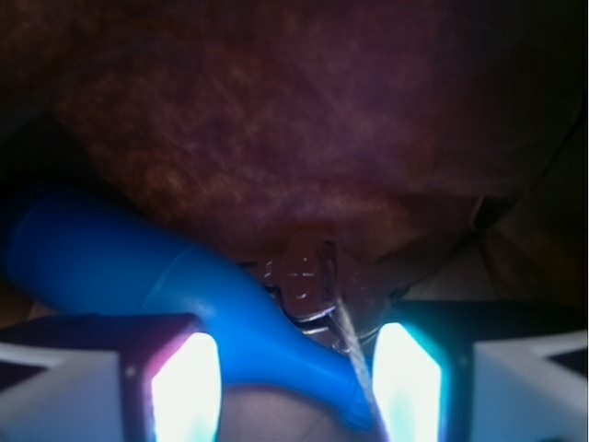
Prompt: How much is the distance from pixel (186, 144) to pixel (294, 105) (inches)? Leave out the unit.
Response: 1.4

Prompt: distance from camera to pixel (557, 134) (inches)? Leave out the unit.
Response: 2.2

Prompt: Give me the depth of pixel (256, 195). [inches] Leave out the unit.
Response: 4.1

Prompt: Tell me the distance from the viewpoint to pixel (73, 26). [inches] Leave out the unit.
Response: 2.1

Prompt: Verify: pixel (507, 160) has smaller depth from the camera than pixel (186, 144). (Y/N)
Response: Y

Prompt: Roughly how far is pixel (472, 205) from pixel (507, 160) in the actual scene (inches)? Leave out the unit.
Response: 0.9

